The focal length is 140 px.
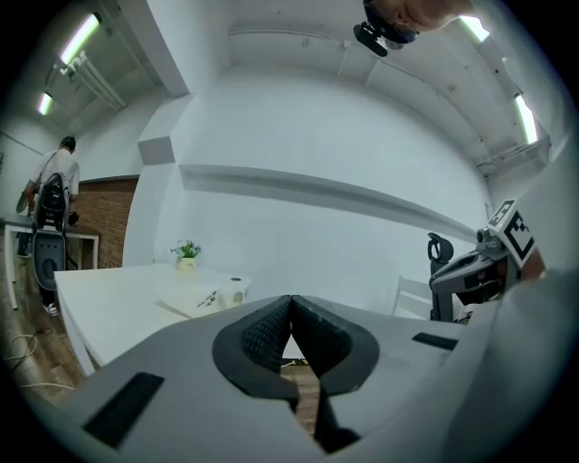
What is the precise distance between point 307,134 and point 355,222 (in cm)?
82.1

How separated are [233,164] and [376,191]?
1.097 meters

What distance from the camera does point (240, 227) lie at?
3.296 feet

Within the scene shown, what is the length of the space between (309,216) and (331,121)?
0.892 meters

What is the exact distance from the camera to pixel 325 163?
3.086 ft

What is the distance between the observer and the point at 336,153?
3.162ft

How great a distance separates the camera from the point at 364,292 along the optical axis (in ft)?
3.292

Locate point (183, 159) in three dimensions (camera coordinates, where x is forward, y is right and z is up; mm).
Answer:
(868, -848, 549)

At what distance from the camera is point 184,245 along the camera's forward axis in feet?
2.449

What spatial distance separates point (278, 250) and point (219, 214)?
0.538 m

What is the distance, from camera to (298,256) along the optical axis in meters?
1.007

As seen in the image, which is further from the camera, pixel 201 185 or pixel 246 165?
pixel 201 185

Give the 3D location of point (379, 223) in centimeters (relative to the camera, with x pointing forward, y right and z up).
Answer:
(108.7, 80.1, 3.7)

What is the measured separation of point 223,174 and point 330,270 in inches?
45.95

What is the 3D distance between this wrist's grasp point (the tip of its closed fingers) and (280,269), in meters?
0.915

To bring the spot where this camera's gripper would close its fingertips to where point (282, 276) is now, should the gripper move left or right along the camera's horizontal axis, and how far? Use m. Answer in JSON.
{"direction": "left", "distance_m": 0.056}

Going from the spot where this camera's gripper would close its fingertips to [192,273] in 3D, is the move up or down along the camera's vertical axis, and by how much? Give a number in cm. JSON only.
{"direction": "down", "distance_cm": 22.1}

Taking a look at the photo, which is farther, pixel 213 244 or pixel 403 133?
pixel 403 133

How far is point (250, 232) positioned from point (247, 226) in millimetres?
53

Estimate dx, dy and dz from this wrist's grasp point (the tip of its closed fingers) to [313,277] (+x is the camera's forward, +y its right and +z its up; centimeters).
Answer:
(88.4, 17.6, -32.0)

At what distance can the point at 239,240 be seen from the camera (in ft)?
3.255

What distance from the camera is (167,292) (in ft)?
1.273

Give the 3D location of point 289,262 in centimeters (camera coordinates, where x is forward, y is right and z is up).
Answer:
(99.7, 0.6, -25.8)

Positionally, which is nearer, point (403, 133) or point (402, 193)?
point (402, 193)

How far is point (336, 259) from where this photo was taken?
1.023m
